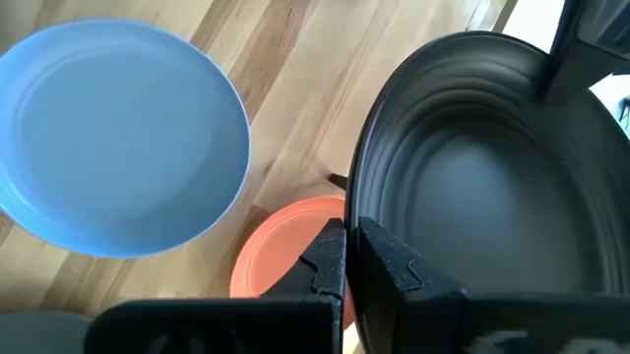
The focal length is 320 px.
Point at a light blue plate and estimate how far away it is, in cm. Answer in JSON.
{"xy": [125, 127], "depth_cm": 28.5}
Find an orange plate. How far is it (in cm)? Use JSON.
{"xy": [279, 241], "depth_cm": 37.2}
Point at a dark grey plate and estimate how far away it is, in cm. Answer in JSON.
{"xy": [40, 332], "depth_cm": 27.4}
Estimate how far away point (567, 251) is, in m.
0.171
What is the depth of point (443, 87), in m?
0.148
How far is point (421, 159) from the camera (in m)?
0.149
